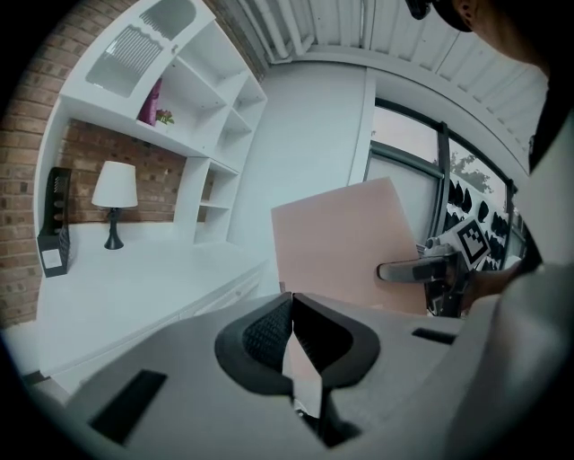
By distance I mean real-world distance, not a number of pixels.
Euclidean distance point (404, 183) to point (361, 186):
132.6 centimeters.
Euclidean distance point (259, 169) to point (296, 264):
99.8 centimeters.
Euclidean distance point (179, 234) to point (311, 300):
89.7 centimeters.
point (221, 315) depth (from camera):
6.3 centimeters.
